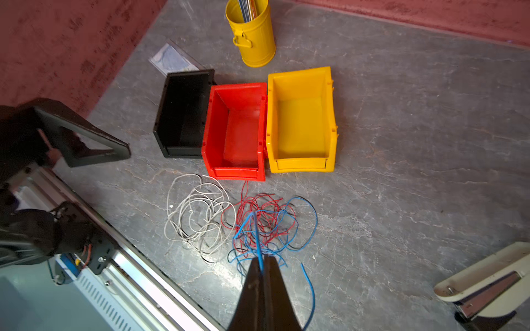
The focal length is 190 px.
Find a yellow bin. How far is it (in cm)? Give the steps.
Pixel: (252, 39)
Opposite edges: (234, 35), (272, 29)
Span in pixels = sqrt((272 - 234)^2 + (35 - 29)^2) = 38 px
True span: about 8.8 cm
Distance = focal length * true span / span in pixels = 190 * 8.8 / 38 = 44.0 cm
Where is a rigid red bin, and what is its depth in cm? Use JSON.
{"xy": [232, 151], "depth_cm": 43.1}
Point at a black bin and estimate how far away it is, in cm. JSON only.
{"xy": [183, 109], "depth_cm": 47.9}
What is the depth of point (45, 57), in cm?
49.5
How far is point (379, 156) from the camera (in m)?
0.366
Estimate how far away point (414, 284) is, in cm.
30.5
